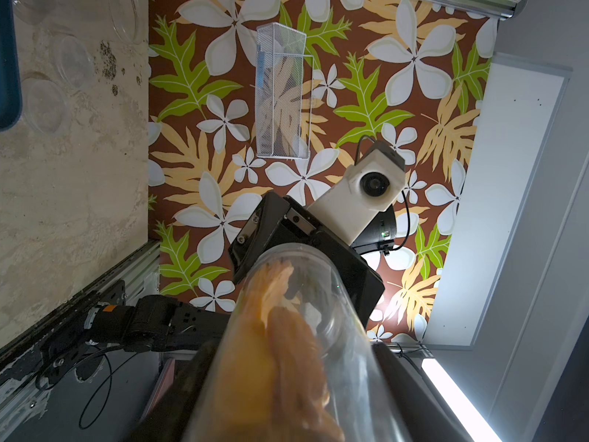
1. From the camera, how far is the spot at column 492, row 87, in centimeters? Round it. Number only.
75
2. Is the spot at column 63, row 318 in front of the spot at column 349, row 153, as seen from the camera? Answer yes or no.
yes
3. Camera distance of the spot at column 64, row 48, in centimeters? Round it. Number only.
34
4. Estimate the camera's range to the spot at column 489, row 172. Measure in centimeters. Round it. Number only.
81
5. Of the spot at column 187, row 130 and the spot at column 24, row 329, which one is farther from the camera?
spot at column 187, row 130
